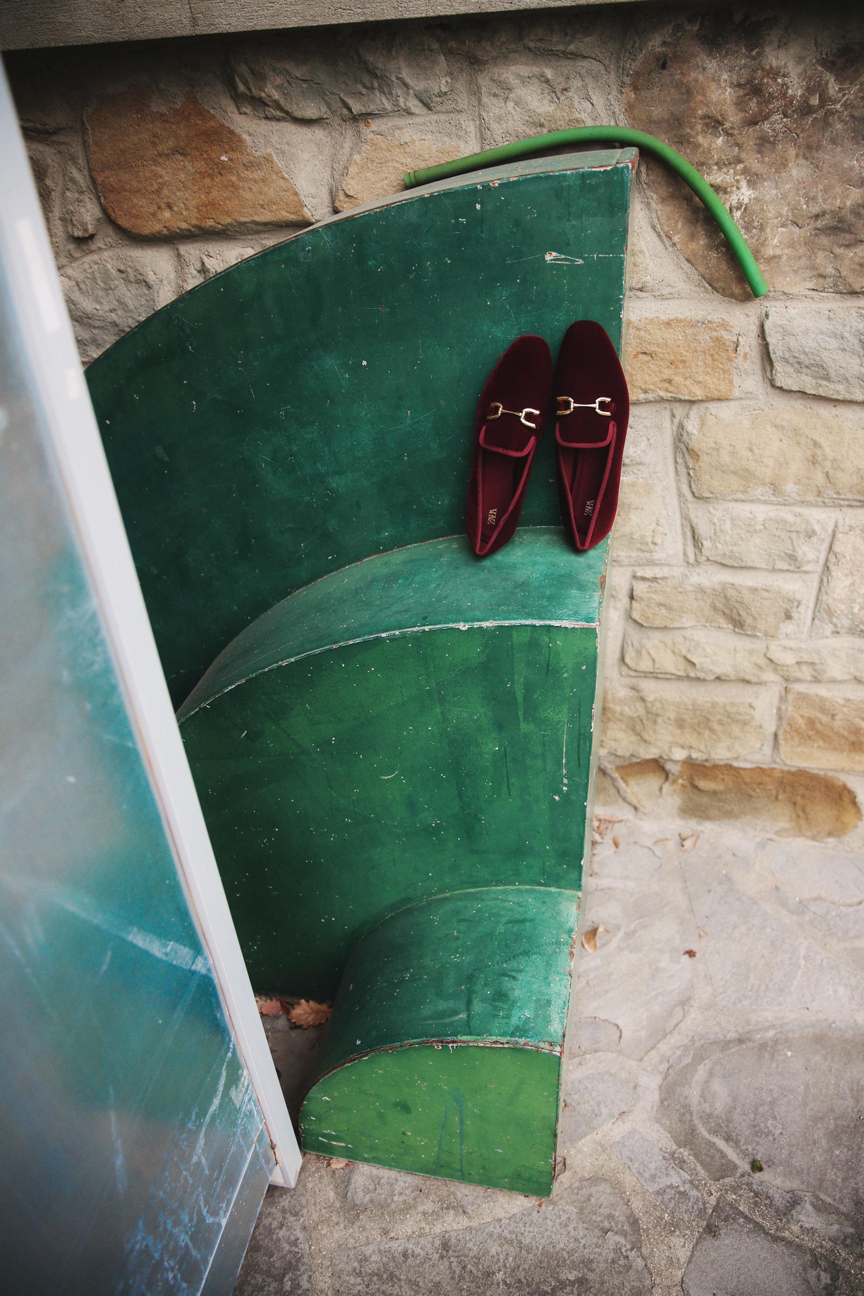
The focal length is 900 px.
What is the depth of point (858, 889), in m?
1.325
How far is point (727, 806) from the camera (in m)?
1.444
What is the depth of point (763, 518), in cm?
124.7
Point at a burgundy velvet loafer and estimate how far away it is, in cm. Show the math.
Location: (588, 432)
Opposite edges: (588, 320), (588, 548)
Size in the image = 548 - 320 = 228 px
True size ≈ 26.6 cm
Distance from the camera = focal length · true size / size in the image = 900 · 26.6 / 228 = 105.0 cm
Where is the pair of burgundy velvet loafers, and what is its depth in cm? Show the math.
Location: (574, 437)
Opposite edges: (486, 556), (592, 320)
Size in the image = √((592 - 486)² + (556 - 320)²) = 259 px
True size ≈ 30.0 cm
Distance from the camera = focal length · true size / size in the image = 900 · 30.0 / 259 = 104.2 cm
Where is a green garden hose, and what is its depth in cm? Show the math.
Location: (610, 139)
Opposite edges: (408, 173), (742, 235)
Size in the image = √((742 - 408)² + (235 - 173)²) = 340 px
True size ≈ 40.9 cm
Distance from the camera = focal length · true size / size in the image = 900 · 40.9 / 340 = 108.3 cm
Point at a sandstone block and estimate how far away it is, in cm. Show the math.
Location: (183, 168)
Opposite edges: (90, 135), (310, 218)
Size in the image = √((310 - 90)² + (218 - 135)²) = 235 px
True size ≈ 31.2 cm
Distance from the camera = focal length · true size / size in the image = 900 · 31.2 / 235 = 119.5 cm
